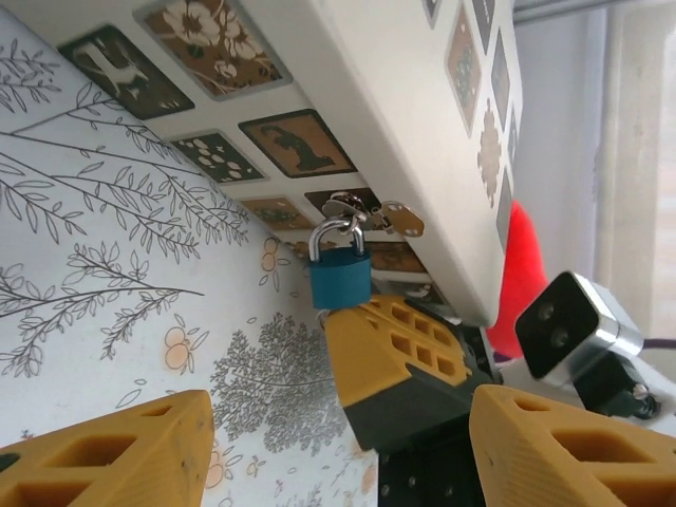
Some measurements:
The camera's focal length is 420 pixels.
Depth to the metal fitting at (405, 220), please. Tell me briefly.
I'd estimate 155 mm.

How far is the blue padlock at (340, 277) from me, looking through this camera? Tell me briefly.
About 166 mm from the camera.

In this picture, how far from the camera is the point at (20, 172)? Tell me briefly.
Somewhere near 113 mm.

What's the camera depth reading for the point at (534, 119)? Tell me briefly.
Roughly 749 mm from the viewpoint.

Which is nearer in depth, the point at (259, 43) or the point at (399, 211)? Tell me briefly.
The point at (259, 43), by the look of it.

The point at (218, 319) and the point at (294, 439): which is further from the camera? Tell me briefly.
It's the point at (294, 439).

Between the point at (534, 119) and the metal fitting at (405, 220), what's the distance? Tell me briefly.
roughly 721 mm

